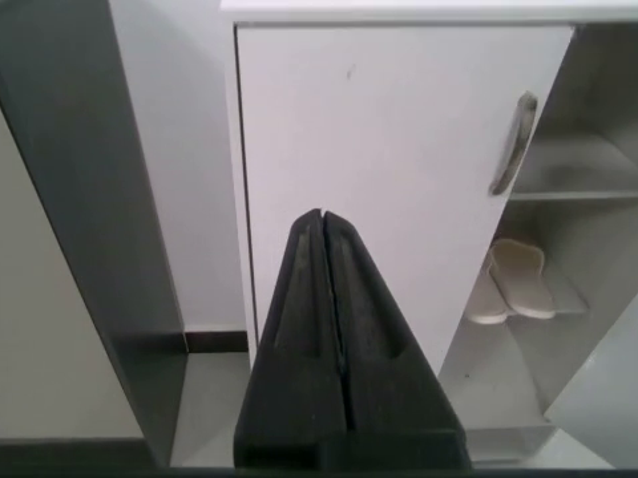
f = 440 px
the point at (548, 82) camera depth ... 0.320 m
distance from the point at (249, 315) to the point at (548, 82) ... 0.324 m
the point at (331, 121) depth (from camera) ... 0.320 m
